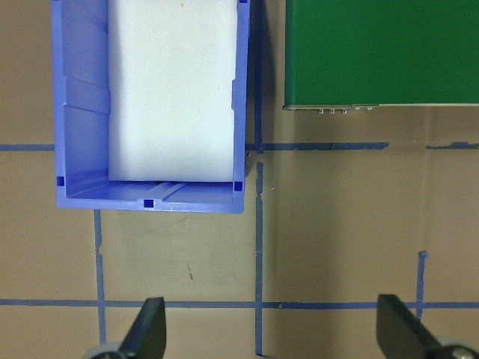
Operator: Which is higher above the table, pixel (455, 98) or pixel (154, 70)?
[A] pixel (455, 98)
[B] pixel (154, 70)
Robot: A
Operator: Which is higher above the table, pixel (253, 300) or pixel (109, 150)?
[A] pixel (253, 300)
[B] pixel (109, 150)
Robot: B
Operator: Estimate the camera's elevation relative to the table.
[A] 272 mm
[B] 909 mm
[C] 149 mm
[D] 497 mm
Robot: D
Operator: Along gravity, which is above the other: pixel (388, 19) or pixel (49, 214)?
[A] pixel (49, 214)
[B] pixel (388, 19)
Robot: B
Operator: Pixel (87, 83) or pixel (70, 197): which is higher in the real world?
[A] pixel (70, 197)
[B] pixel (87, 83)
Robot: A
